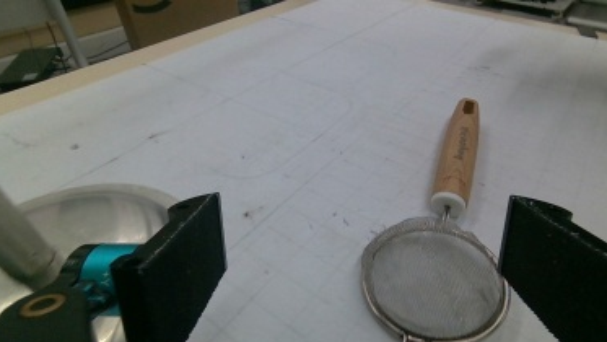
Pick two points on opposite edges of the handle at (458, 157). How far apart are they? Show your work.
True size ≈ 2.0 cm
Endpoints: (442, 155), (474, 160)
Size in pixels = √((474 - 442)² + (160 - 155)²) = 32 px
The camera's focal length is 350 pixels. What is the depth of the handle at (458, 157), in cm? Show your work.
Distance from the camera = focal length × true size / size in pixels = 350 × 2.0 / 32 = 21.9 cm
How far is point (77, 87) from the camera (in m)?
0.336
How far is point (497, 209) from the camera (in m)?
0.218
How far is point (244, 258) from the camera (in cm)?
18.9
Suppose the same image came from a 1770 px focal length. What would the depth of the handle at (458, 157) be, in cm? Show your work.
Distance from the camera = focal length × true size / size in pixels = 1770 × 2.0 / 32 = 110.6 cm
